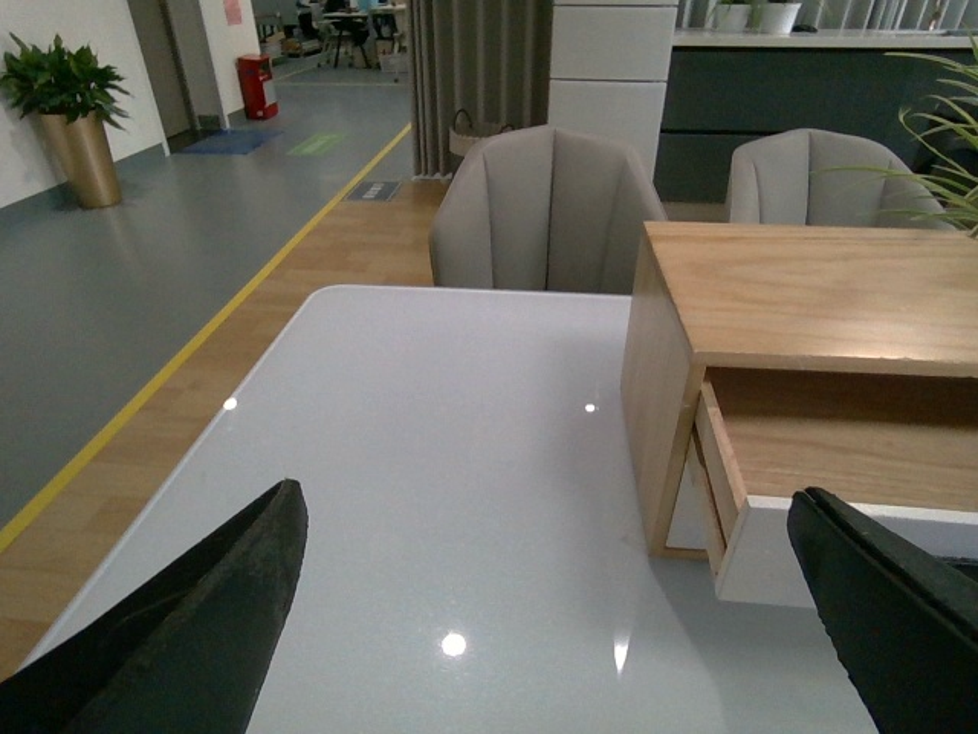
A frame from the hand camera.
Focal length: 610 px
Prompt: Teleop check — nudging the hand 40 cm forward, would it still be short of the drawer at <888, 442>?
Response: nope

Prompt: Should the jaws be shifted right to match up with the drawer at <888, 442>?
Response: yep

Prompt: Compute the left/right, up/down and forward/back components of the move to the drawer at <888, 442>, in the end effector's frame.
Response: 28.3 cm right; 19.3 cm down; 27.8 cm forward

